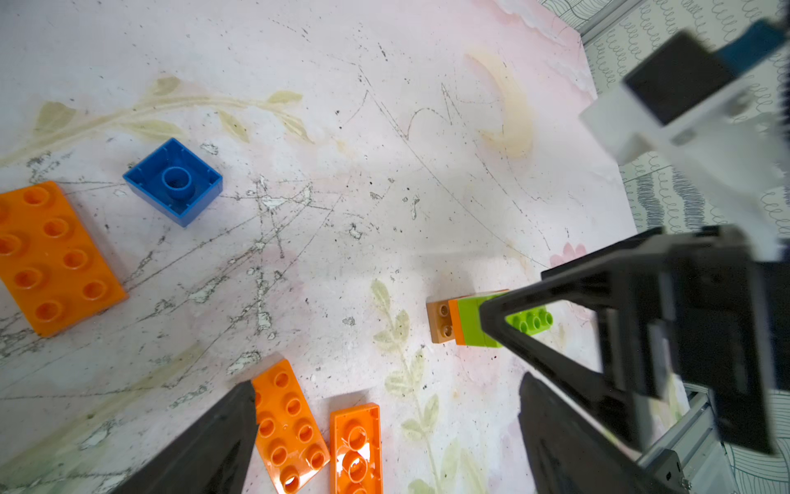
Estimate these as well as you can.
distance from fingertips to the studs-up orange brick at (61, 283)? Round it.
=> ~16 cm.
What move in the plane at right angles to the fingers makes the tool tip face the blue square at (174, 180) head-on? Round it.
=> Left: 12 cm, then up: 5 cm.
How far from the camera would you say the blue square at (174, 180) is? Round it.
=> ~16 cm.
